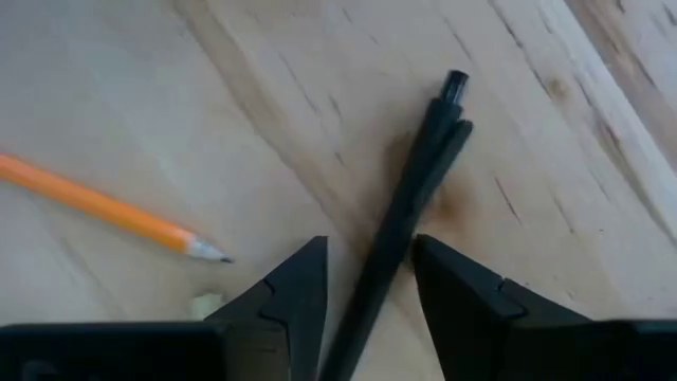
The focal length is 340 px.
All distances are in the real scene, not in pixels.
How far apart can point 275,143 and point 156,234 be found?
0.152 feet

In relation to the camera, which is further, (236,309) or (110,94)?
(110,94)

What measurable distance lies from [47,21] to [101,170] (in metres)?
0.047

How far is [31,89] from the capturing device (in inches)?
4.17

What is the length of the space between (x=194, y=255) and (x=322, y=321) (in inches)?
1.91

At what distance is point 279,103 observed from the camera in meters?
0.104

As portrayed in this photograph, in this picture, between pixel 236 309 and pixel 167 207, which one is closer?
pixel 236 309

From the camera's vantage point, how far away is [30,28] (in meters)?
0.104

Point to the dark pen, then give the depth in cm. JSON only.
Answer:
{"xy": [407, 217], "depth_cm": 10.1}

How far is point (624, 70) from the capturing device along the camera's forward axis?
0.324ft

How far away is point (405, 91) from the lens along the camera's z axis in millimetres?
102

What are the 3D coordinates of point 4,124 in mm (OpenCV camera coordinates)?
(-107, -21, 108)

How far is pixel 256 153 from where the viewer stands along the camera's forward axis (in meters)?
0.106

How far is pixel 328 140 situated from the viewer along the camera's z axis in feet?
0.343

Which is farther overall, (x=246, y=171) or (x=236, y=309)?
(x=246, y=171)

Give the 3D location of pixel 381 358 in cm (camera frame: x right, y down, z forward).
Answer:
(1.2, 5.4, 11.3)

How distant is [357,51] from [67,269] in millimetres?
117

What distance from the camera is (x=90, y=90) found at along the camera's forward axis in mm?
105
